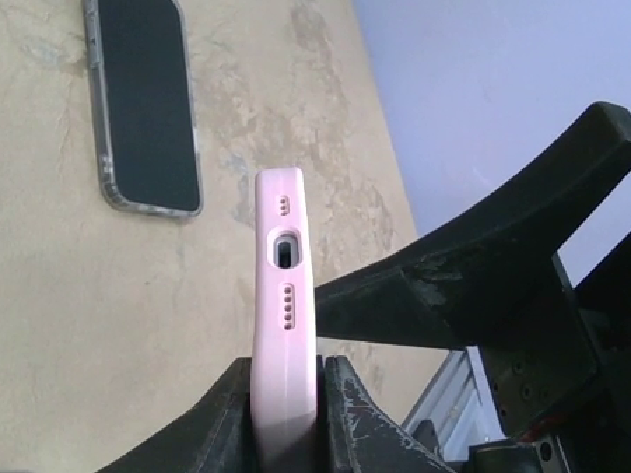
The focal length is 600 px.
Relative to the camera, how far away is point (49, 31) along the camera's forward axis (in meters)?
0.323

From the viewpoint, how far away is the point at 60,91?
1.049 feet

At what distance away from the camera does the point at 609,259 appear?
18.9 centimetres

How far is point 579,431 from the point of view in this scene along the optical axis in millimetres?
181

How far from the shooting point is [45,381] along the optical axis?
27.2 cm

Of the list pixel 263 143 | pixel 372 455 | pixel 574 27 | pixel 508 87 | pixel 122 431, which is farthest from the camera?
pixel 508 87

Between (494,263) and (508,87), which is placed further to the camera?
(508,87)

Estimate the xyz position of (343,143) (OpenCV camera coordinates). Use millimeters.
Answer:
(29, -94, 619)

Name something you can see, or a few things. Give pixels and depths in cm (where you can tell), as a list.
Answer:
- clear case (142, 102)
- pink case (284, 291): 11.9 cm

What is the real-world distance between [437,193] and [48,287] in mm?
564

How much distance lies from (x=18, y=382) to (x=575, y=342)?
22.7cm

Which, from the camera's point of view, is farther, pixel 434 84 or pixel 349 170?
pixel 434 84

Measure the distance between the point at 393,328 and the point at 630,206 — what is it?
1.869 feet

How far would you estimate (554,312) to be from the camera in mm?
190

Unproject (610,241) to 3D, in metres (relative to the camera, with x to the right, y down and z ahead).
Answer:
(0.340, 0.006, 0.682)

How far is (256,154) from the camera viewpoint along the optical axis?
1.548ft

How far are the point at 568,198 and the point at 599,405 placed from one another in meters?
0.062

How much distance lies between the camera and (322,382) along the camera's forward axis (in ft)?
0.390
